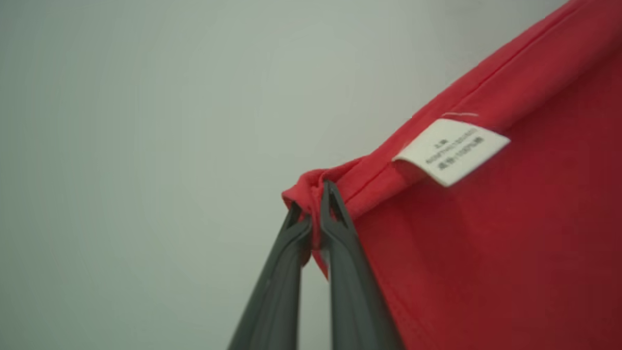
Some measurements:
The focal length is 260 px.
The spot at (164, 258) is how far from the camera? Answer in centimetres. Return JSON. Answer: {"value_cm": 39.5}
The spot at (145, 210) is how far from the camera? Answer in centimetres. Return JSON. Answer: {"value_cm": 39.2}
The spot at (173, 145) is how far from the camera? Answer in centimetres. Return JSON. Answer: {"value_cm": 40.1}
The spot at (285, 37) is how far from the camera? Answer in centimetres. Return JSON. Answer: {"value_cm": 44.2}
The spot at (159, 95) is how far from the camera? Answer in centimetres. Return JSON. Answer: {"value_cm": 39.7}
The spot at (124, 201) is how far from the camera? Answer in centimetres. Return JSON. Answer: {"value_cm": 38.5}
